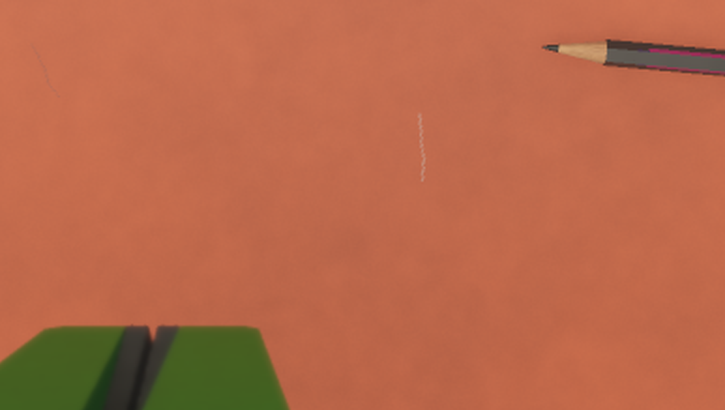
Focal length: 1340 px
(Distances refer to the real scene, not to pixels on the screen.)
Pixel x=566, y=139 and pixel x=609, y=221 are 3 centimeters apart.
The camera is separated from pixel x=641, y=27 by 37 centimeters.
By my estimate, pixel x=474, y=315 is 39 centimeters from the camera.
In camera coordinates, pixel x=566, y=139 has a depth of 38 centimeters.
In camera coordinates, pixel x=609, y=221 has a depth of 38 centimeters.
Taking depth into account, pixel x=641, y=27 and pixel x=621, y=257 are 7 centimeters apart.
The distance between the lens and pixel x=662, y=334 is 39 centimeters.
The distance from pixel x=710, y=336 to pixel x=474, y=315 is 7 centimeters.
